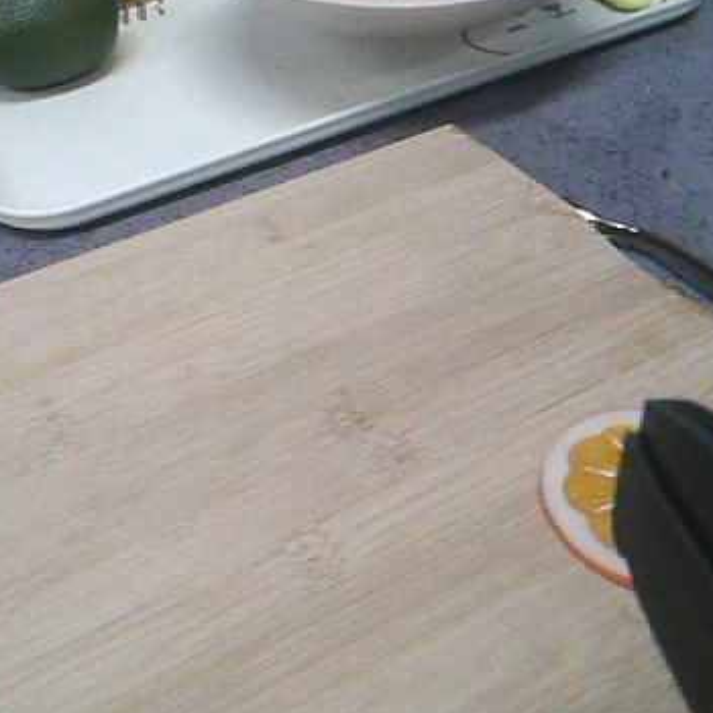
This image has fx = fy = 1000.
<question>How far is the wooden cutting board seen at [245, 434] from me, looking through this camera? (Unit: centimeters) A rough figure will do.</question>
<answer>29 cm.</answer>
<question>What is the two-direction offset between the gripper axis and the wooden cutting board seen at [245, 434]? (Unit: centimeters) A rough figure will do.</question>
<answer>Left 1 cm / down 8 cm.</answer>
